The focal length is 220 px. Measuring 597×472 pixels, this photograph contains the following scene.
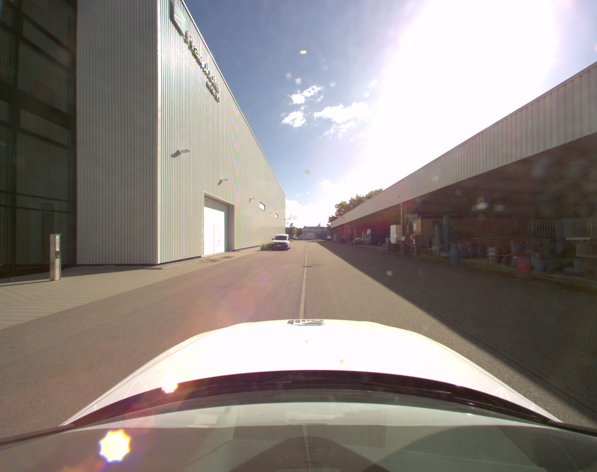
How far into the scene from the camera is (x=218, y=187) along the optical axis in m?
17.5

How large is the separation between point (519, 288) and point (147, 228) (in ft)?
44.9

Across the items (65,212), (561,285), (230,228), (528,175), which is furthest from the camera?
(230,228)

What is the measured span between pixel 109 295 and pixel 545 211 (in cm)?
3090

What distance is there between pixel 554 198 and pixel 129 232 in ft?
92.9

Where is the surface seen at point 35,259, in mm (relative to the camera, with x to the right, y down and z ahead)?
(-12549, 1168, 10489)

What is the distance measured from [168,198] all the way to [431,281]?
39.3 ft

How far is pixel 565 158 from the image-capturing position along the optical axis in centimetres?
1129

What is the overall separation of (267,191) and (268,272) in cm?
3059

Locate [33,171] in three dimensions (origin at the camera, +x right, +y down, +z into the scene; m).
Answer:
(-12.74, -2.95, 10.55)

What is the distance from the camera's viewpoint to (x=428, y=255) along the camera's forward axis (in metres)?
13.3

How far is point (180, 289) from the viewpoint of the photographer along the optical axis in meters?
6.21

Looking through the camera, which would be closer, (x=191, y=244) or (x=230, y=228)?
(x=191, y=244)

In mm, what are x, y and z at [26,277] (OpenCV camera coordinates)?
(-9934, 1508, 8027)

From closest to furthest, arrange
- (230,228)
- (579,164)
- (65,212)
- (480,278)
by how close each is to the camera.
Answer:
1. (480,278)
2. (65,212)
3. (579,164)
4. (230,228)

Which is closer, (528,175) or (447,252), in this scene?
(447,252)

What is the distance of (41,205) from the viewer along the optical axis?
10.5 metres

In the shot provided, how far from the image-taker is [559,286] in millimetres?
5833

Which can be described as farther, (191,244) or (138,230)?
(191,244)

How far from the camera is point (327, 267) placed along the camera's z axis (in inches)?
438

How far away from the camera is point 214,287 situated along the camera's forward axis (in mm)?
6668

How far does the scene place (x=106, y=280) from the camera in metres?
7.36

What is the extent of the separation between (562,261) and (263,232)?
31.5 metres
